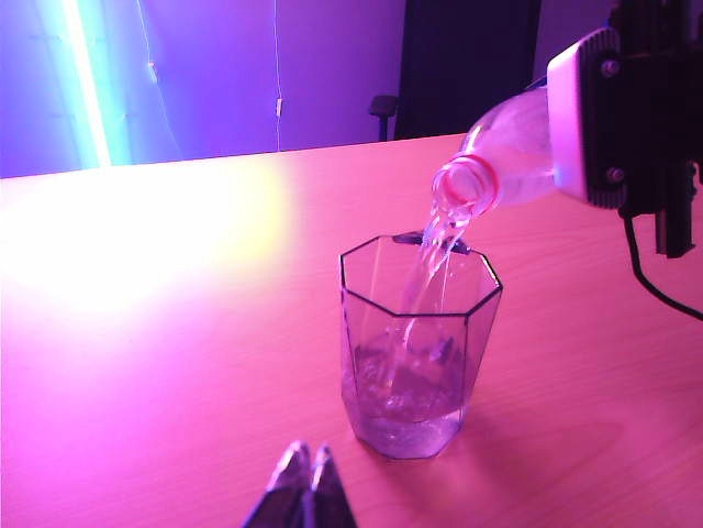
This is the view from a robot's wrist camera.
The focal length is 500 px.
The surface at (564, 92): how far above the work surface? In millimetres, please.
It's 184 mm up.
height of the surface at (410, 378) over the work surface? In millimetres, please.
It's 64 mm up.
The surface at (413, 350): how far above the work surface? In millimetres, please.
Its height is 82 mm.
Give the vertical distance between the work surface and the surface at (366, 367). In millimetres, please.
It's 65 mm up.
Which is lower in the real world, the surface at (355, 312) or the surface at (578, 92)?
It's the surface at (355, 312).
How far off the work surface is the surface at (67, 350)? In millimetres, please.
Its height is 0 mm.
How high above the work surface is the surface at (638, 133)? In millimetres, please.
Its height is 170 mm.
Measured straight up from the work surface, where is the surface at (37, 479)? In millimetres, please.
It's 0 mm up.
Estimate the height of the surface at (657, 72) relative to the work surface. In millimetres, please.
It's 195 mm up.
